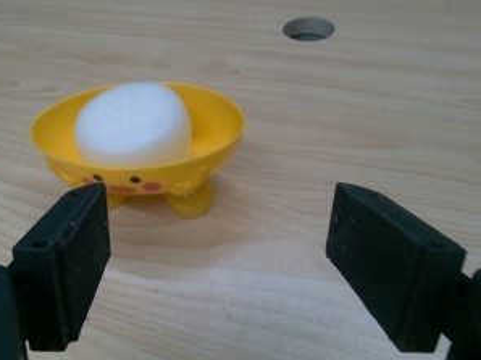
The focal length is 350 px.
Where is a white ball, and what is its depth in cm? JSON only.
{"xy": [131, 125], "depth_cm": 18.5}
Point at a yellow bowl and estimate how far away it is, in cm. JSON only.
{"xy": [176, 181], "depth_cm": 18.6}
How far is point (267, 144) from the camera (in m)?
0.25
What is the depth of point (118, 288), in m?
0.20
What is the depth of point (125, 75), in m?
0.34
